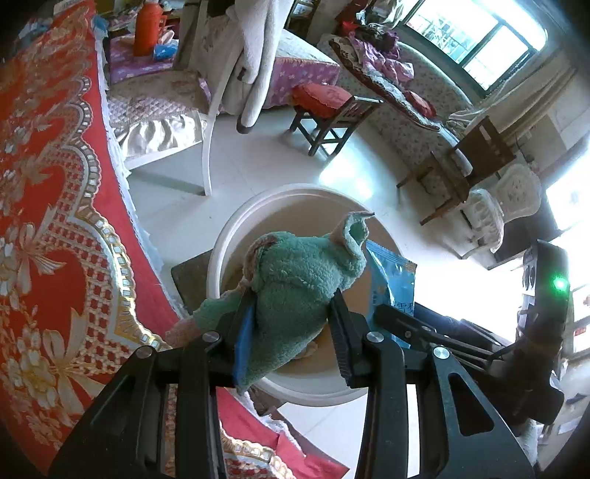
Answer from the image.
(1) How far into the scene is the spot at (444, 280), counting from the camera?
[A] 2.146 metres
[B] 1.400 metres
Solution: B
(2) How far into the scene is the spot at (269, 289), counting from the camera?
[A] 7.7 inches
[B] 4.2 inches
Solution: B
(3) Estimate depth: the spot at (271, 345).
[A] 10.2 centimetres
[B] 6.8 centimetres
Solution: A
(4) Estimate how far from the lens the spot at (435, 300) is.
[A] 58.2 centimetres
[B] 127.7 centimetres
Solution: B
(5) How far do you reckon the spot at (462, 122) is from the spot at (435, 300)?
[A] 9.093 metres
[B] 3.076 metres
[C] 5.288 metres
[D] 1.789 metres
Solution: D
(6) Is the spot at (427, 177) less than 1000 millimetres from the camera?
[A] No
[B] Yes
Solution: A
